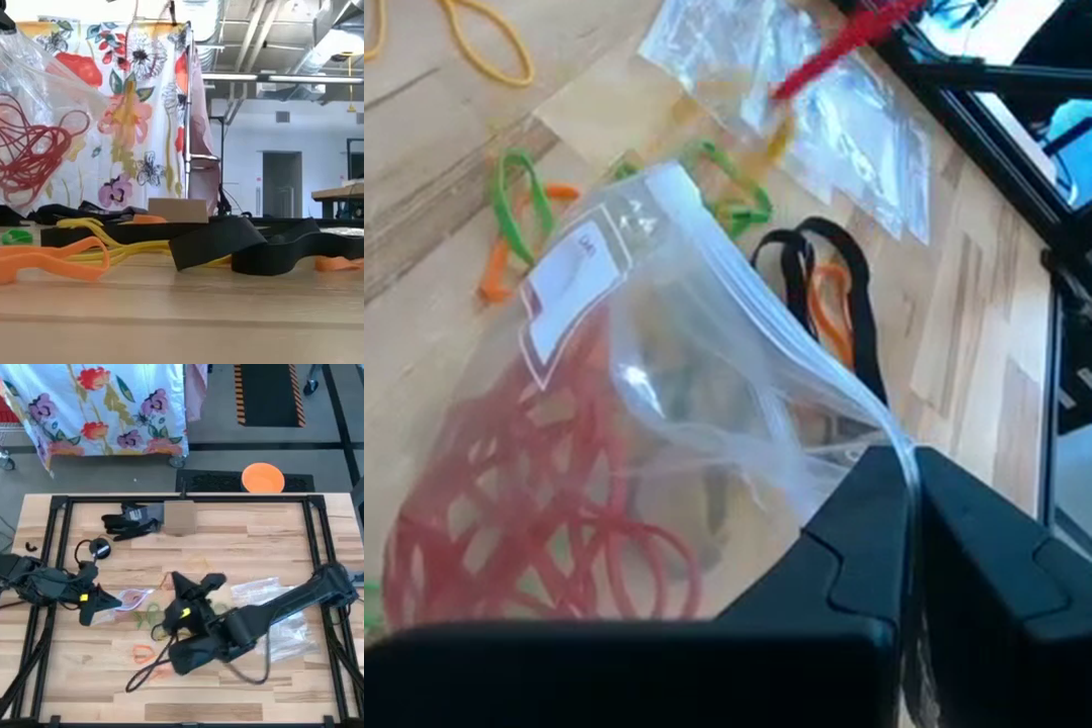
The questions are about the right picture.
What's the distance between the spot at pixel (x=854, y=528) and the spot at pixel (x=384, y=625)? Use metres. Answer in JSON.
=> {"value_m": 0.212}
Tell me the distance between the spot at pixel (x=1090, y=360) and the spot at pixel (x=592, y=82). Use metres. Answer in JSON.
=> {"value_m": 0.626}
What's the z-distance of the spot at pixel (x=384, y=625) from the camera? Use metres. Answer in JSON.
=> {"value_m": 0.239}
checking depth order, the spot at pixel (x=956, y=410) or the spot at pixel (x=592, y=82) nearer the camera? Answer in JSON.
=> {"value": "spot at pixel (x=592, y=82)"}
